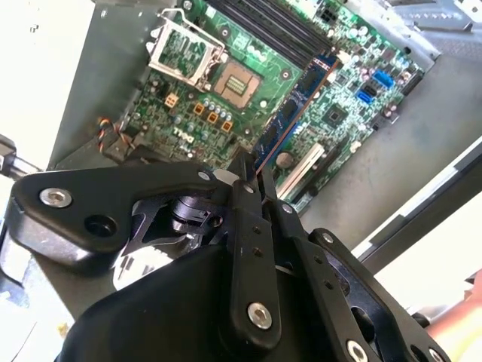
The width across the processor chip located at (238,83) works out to 1.5 inches.
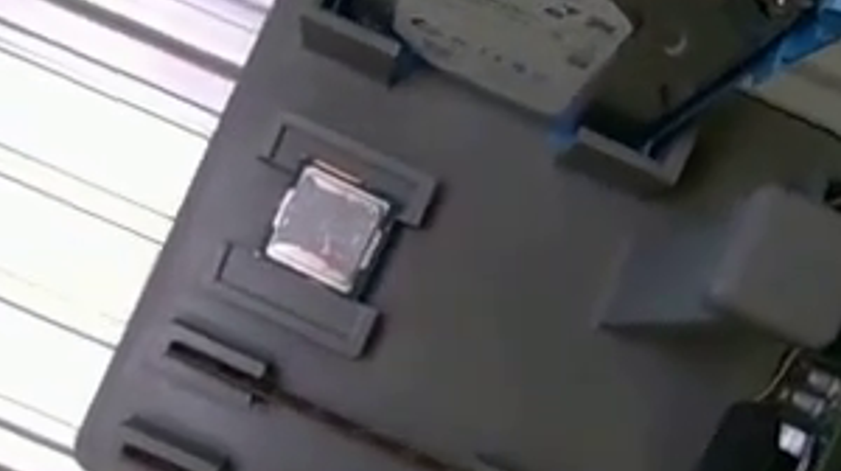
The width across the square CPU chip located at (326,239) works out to 1.4 inches.
